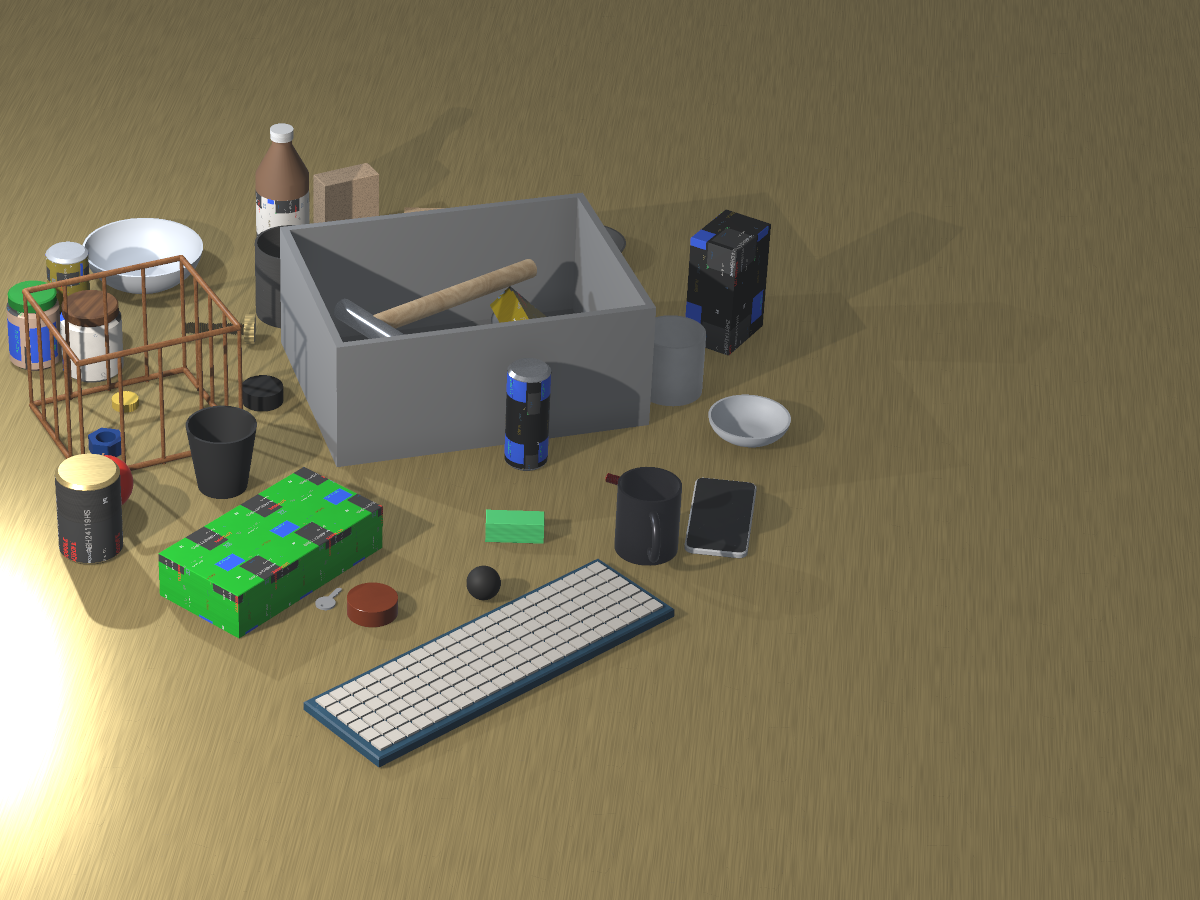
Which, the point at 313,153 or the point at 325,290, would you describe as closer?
the point at 325,290

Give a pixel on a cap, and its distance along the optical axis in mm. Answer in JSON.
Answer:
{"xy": [127, 401], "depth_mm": 4008}

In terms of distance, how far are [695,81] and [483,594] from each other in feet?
4.55

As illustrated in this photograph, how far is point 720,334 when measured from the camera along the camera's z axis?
4173 mm

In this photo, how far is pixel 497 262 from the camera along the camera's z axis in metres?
4.19

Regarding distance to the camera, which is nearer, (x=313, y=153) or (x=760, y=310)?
(x=760, y=310)

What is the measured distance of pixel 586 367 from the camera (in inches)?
155.88

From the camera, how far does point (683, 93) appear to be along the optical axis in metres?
4.81

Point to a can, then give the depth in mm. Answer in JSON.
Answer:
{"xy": [527, 414], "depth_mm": 3887}

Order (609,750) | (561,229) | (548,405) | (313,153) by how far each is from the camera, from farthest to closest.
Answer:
(313,153) → (561,229) → (548,405) → (609,750)

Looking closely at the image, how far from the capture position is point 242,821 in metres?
3.36

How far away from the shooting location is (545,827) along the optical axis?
3.37 m

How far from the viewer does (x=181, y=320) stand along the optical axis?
4048 mm

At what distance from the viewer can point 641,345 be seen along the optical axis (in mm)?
3967

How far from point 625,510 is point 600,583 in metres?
0.10

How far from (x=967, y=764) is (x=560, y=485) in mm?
680

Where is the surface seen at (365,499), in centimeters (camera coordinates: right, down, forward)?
(-27.3, 5.8, 376.3)

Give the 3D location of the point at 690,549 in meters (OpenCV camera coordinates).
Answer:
(0.106, 0.117, 3.800)

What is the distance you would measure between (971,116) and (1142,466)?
0.94 metres
